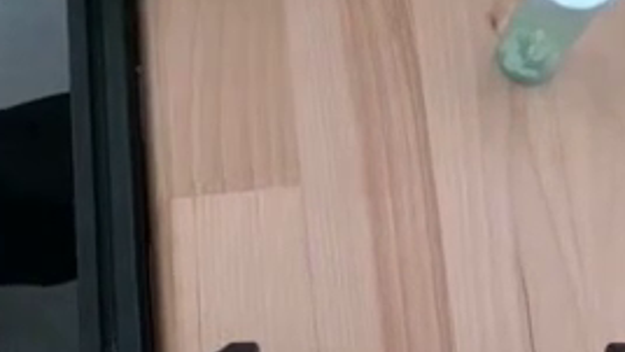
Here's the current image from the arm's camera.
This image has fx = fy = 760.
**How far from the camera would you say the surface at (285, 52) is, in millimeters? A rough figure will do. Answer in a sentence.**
In camera coordinates, the surface at (285, 52) has a depth of 286 millimeters.

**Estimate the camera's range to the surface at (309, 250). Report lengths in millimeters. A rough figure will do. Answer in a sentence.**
Measured from the camera, the surface at (309, 250) is 266 millimeters away.

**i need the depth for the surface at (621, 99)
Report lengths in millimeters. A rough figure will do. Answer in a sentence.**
The surface at (621, 99) appears at a camera distance of 273 millimeters.

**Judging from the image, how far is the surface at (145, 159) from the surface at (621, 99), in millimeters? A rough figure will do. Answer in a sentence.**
As the crow flies, the surface at (145, 159) to the surface at (621, 99) is 176 millimeters.

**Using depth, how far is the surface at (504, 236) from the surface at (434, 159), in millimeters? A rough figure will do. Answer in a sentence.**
A string stretched from the surface at (504, 236) to the surface at (434, 159) would measure 37 millimeters.

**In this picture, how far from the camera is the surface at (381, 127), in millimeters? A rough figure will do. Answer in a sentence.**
The surface at (381, 127) appears at a camera distance of 276 millimeters.

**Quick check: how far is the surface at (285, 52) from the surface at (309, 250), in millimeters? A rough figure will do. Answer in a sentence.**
The 3D distance between the surface at (285, 52) and the surface at (309, 250) comes to 75 millimeters.

